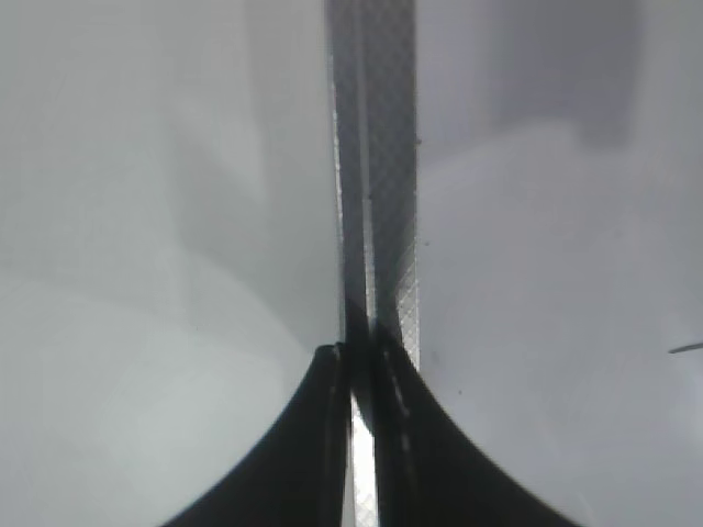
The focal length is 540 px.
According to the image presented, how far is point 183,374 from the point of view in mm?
147

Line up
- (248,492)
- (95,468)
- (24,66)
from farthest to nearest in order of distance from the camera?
1. (95,468)
2. (24,66)
3. (248,492)

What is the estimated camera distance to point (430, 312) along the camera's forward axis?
12.8 cm

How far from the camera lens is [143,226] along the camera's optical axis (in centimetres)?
13.4

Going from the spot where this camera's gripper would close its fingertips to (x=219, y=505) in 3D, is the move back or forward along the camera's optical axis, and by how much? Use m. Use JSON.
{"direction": "back", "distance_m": 0.055}

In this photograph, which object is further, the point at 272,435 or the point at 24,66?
the point at 24,66

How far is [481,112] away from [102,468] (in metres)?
0.14

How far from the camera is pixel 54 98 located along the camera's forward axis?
4.86 inches

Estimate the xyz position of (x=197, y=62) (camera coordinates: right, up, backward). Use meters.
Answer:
(-0.035, 0.042, -0.123)

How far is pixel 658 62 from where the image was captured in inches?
4.93

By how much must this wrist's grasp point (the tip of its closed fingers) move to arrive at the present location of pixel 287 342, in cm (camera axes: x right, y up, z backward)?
(-2.0, 0.9, -2.6)

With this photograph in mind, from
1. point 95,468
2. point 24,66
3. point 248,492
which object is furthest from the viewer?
point 95,468

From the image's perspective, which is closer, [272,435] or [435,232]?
[272,435]

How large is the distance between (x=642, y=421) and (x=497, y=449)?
0.04m

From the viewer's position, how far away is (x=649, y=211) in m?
0.13

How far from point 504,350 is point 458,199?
0.132ft

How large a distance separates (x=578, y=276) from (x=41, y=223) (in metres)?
0.13

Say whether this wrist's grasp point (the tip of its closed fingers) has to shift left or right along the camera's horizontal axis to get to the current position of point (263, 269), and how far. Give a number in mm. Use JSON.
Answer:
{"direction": "left", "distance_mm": 26}

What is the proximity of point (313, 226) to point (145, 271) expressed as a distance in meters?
0.04

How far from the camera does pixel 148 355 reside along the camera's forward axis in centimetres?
14.4

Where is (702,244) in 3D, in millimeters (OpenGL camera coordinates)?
(89, 0, -138)

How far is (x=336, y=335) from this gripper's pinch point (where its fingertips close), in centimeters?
2.9

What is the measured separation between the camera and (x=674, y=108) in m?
0.13

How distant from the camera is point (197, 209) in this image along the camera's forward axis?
13.3 cm

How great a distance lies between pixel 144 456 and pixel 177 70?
4.15 inches

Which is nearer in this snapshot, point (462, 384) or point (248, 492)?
point (248, 492)

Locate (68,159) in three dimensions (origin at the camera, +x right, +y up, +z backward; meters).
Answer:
(-0.066, 0.020, -0.128)
